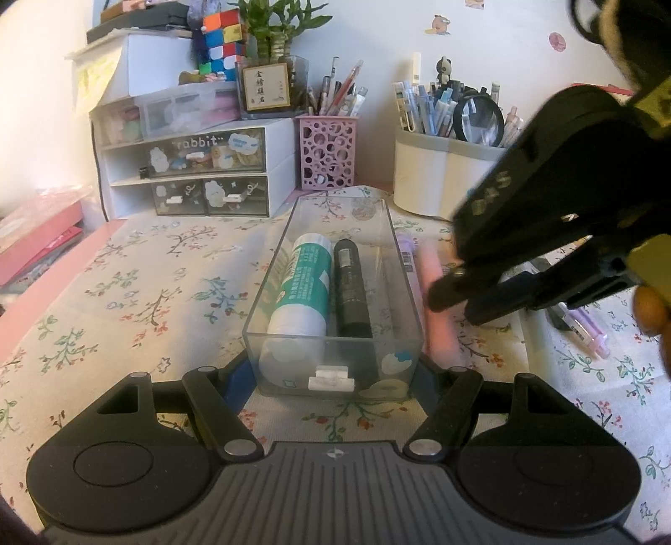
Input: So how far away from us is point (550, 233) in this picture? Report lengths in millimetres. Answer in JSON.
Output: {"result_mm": 95}
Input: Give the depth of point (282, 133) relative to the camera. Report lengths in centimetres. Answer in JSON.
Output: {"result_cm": 31.0}
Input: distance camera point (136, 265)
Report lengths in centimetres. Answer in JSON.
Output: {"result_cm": 23.8}
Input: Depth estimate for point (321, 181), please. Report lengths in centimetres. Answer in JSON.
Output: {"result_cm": 38.3}
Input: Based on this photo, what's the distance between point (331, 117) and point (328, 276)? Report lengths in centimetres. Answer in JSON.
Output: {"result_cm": 23.6}
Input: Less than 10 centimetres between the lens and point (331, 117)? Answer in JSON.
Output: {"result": false}
